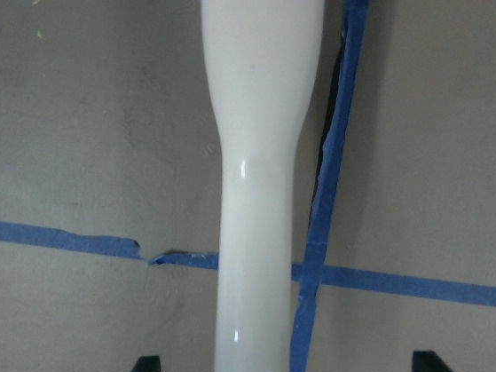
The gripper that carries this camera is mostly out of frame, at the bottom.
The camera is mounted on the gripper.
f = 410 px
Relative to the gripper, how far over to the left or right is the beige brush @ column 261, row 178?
left: 9 mm
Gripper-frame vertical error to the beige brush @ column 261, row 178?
up: 72 mm
